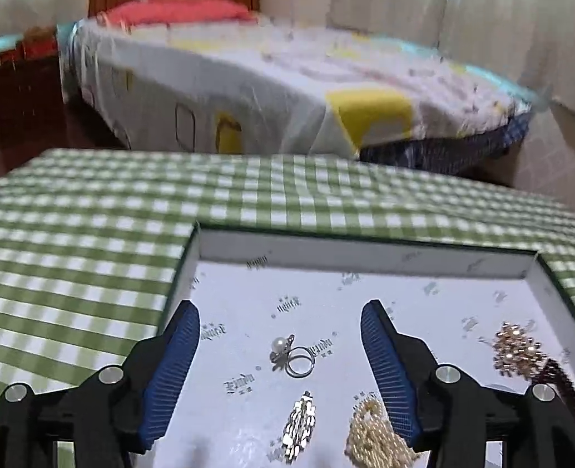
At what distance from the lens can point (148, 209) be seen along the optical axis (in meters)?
0.316

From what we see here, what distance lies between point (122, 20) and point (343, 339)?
200.5cm

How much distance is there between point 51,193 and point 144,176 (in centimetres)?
11.4

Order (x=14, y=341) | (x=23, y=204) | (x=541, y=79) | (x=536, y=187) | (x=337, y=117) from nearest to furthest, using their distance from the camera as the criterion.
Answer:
(x=14, y=341), (x=23, y=204), (x=337, y=117), (x=541, y=79), (x=536, y=187)

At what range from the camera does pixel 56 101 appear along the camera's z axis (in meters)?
1.526

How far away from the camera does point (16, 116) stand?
1390 millimetres

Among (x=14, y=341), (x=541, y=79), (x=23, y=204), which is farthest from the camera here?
(x=541, y=79)

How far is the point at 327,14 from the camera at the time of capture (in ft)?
6.282

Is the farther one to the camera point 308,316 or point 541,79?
point 541,79

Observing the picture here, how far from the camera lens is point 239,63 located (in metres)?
0.581

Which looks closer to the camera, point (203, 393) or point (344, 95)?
point (203, 393)

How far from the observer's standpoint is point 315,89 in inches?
19.80

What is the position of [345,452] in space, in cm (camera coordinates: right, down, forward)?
(3.3, 12.4, 16.4)

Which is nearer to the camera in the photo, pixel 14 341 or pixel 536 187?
pixel 14 341

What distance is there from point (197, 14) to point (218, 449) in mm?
2113

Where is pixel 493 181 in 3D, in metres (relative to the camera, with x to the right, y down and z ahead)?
(1.117, -0.272, 1.602)

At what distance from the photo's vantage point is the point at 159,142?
902mm

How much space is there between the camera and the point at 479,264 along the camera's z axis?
0.287m

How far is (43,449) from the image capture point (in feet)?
0.175

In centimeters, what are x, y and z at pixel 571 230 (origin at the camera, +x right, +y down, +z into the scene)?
(47.3, -0.1, 42.4)

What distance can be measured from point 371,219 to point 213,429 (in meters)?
0.246

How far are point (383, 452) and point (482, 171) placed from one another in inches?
72.37

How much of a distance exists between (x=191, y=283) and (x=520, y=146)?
178.5 cm
